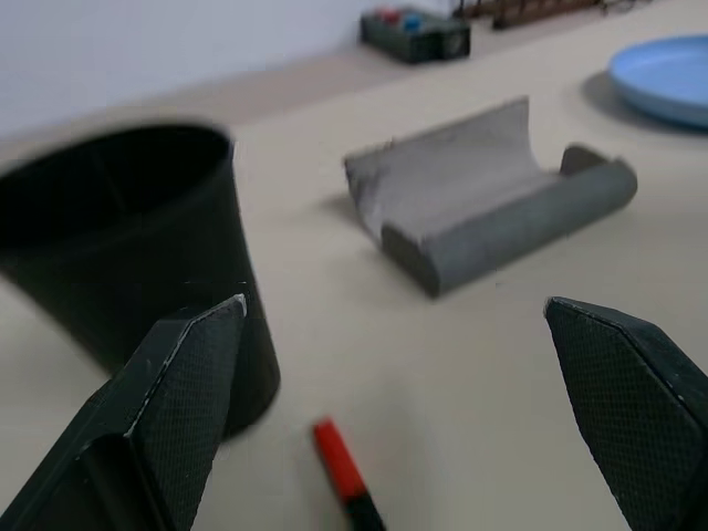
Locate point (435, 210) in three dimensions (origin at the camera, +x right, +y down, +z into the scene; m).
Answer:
(0.054, -0.039, 0.291)

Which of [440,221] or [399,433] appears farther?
[440,221]

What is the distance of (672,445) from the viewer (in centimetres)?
6.2

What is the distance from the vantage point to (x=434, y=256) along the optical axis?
224mm

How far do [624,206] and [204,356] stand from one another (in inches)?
11.13

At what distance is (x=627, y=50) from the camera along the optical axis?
1.386 feet

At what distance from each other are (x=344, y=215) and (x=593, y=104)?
269mm

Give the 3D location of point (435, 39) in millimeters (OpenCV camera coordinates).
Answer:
(100, -286, 536)

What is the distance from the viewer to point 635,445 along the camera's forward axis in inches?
2.75

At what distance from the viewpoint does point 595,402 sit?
0.269 ft

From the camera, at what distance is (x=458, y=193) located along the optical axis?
304mm

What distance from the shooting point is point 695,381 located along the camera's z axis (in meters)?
0.063

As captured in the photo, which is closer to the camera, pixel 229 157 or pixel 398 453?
pixel 229 157

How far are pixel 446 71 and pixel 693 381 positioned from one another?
52.4 centimetres

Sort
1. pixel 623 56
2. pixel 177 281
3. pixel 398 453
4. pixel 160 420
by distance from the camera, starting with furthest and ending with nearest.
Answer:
pixel 623 56 > pixel 398 453 > pixel 177 281 > pixel 160 420

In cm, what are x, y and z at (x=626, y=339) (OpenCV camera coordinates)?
(4.6, 1.2, 7.3)

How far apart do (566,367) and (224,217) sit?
0.100 metres

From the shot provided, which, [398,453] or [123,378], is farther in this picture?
[398,453]

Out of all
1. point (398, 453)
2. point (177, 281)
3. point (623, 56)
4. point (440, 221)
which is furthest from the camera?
point (623, 56)

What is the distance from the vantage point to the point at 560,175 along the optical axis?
30.6 centimetres

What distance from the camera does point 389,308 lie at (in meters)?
0.231

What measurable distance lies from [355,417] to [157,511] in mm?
127
